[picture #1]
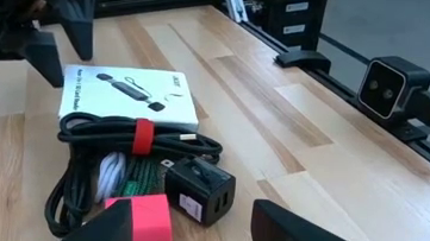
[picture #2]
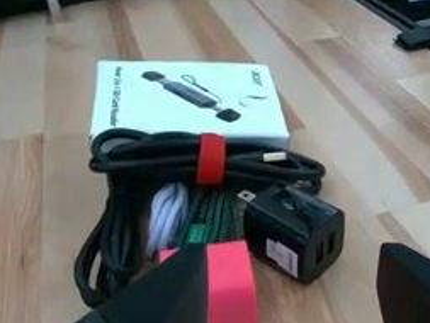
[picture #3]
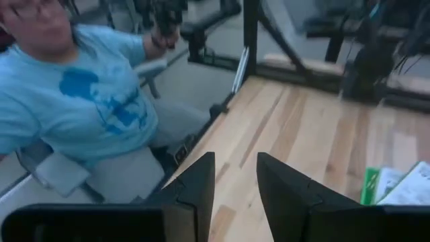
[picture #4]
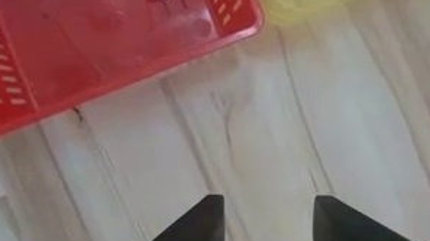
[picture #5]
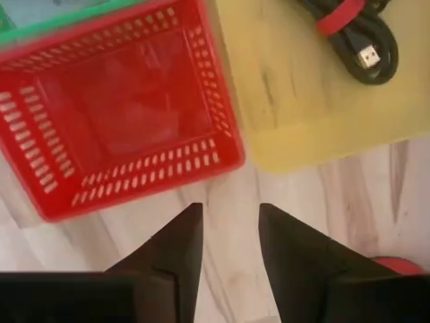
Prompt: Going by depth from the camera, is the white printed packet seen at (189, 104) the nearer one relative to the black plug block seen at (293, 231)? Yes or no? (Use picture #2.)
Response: No

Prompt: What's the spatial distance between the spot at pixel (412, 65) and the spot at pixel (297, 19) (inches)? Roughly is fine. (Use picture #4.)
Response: 3 in

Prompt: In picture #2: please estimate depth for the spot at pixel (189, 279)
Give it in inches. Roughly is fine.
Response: 3 in

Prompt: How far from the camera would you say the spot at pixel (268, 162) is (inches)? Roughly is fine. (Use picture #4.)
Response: 11 in

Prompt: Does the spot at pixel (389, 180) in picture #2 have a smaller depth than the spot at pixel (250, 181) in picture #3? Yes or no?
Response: Yes

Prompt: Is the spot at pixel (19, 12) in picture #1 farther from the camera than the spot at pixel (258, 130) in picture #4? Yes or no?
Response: Yes

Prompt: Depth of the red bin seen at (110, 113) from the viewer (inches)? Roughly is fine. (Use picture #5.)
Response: 9 in

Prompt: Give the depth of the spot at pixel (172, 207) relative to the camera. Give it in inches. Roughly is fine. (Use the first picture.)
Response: 11 in

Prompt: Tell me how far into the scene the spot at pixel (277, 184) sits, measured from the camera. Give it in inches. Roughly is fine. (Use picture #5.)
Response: 11 in

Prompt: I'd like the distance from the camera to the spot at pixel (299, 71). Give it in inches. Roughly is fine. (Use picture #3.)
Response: 29 in

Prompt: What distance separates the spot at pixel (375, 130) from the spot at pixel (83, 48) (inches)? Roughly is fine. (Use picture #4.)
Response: 7 in

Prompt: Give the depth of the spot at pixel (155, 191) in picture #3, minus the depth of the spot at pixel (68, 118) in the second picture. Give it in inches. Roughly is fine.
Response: 3 in

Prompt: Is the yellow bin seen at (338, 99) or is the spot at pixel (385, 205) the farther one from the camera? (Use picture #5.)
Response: The spot at pixel (385, 205)

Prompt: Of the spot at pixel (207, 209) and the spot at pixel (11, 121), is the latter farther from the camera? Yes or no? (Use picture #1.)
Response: Yes

